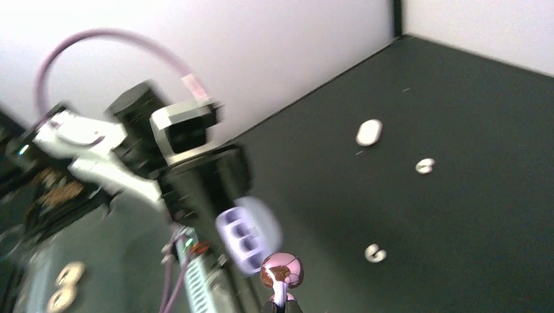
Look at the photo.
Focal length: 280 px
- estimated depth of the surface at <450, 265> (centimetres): 41.1
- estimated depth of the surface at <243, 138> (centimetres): 78.2
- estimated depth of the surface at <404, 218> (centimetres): 48.1
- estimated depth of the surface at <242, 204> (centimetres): 25.3
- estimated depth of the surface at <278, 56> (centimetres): 79.6
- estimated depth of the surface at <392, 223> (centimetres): 48.1
